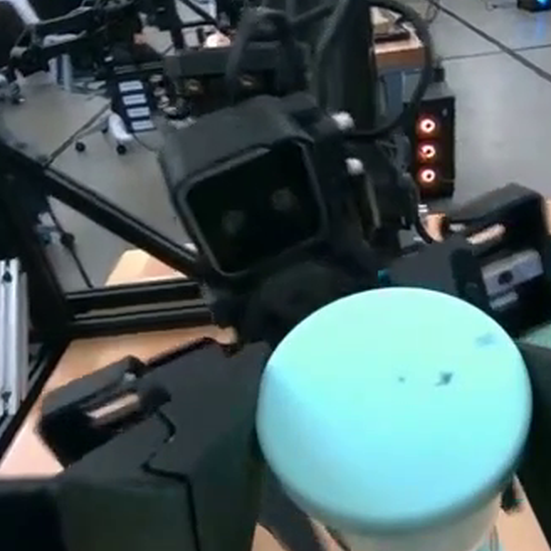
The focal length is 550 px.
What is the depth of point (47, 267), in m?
0.571
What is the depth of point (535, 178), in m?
2.640
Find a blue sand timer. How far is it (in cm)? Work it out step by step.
Pixel: (395, 412)
Edge pixels: (257, 433), (526, 433)
Apparent size = 526 - 257 = 269 px
Actual size ≈ 4.0 cm
Depth = focal length × actual size / apparent size = 550 × 4.0 / 269 = 8.2 cm
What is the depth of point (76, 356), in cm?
58.2
